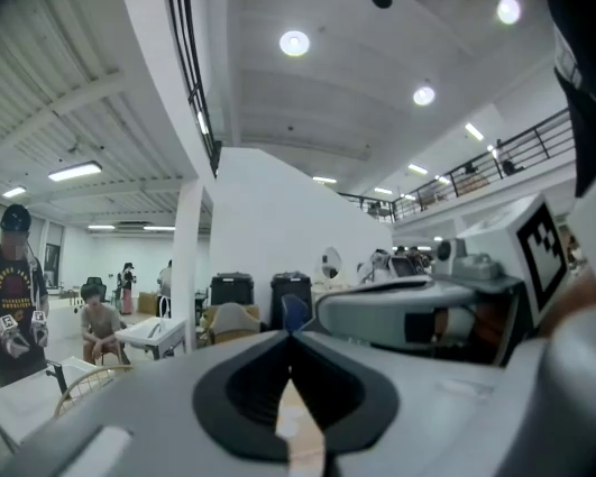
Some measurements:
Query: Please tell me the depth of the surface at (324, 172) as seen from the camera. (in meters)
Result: Estimated at 7.673 m.
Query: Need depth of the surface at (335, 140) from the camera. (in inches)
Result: Estimated at 229.2 in.
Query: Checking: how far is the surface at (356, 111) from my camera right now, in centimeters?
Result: Roughly 450.6 cm from the viewpoint.
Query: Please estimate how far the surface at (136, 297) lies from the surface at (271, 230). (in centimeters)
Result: roughly 478.8 cm
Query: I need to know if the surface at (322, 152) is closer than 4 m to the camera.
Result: no
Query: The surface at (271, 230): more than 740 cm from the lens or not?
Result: no
